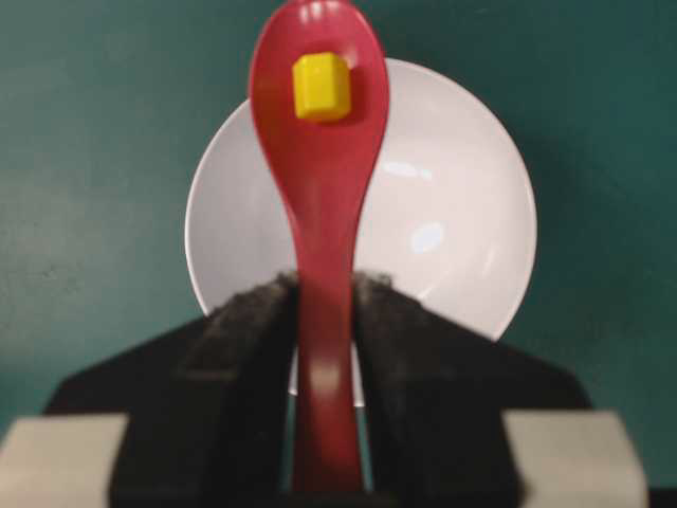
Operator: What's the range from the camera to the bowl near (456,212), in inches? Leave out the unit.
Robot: 13.4
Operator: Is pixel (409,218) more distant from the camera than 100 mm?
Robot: Yes.
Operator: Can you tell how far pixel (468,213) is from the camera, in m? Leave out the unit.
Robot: 0.334
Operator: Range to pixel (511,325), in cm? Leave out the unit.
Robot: 34.7
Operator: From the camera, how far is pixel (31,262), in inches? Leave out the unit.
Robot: 15.2
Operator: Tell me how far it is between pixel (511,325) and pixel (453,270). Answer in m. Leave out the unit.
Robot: 0.043
